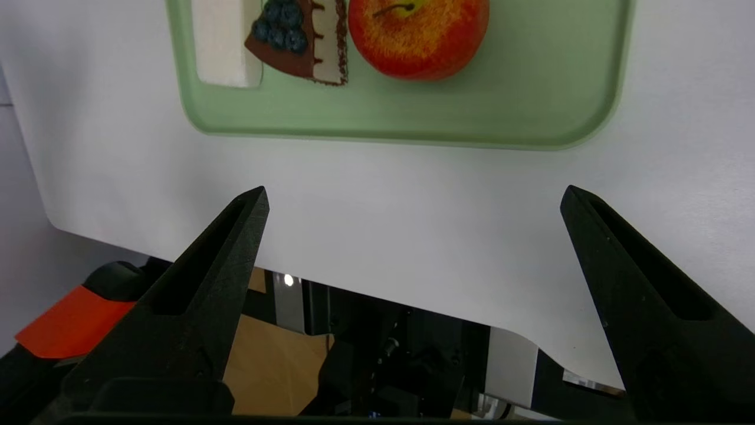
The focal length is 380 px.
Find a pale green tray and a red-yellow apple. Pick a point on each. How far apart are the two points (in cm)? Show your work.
Pale green tray: at (531, 99), depth ≈ 24.5 cm
Red-yellow apple: at (417, 37), depth ≈ 20.3 cm
Difference across the image ≈ 8.0 cm
Depth difference = 24.5 - 20.3 = 4.2 cm
Distance = sqrt(difference across the image^2 + depth difference^2) = sqrt(8.0^2 + 4.2^2) = 9.0 cm
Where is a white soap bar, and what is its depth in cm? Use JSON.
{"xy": [229, 66], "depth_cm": 32.5}
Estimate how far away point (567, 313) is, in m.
0.27
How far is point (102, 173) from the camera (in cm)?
52.3
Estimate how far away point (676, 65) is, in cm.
20.7
